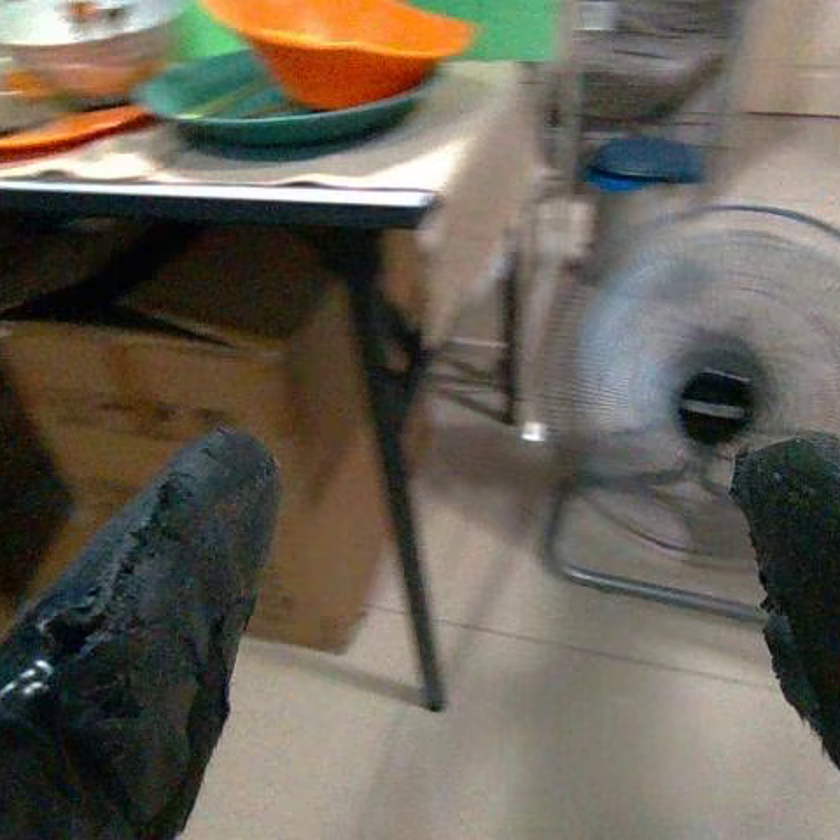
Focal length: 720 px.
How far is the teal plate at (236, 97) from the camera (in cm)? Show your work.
Actual size ≈ 19.5 cm
Endpoints: (145, 82), (394, 123)
Size in the image = sqrt((394 - 145)^2 + (123 - 82)^2) = 252 px
Distance = focal length * actual size / size in the image = 720 * 19.5 / 252 = 55.7 cm
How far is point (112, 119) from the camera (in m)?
0.55
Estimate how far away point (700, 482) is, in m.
0.98
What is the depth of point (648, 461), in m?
0.96
